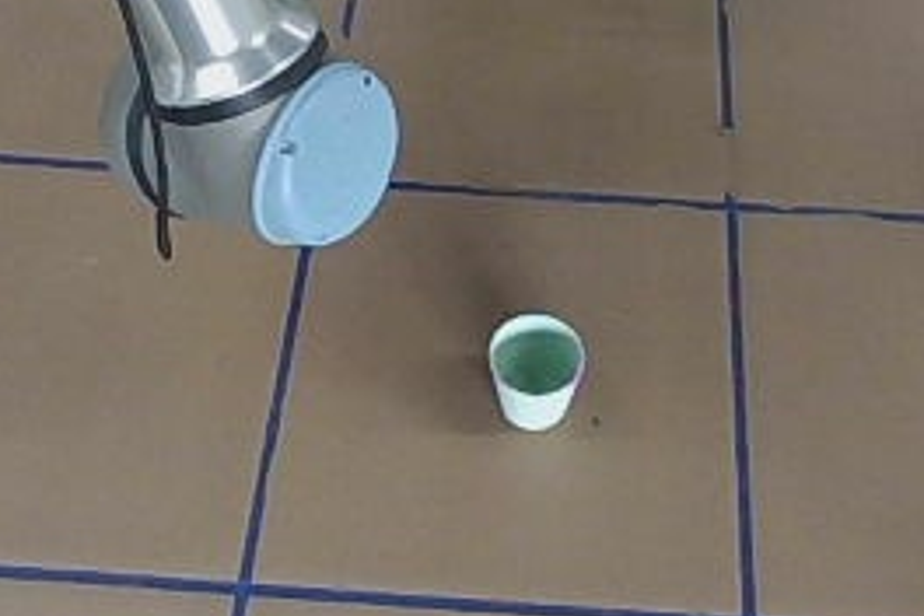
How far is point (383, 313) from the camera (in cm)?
116.9
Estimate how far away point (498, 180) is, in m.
1.259
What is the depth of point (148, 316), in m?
1.164
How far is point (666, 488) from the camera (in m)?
1.070
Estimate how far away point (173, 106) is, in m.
0.769
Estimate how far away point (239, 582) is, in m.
1.028
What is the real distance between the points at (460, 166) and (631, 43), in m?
0.240
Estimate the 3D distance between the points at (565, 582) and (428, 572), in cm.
10.9
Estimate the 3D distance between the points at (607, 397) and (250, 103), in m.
0.488
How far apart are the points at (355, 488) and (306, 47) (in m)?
0.440
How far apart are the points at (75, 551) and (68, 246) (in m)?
0.305
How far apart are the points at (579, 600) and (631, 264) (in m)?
0.323
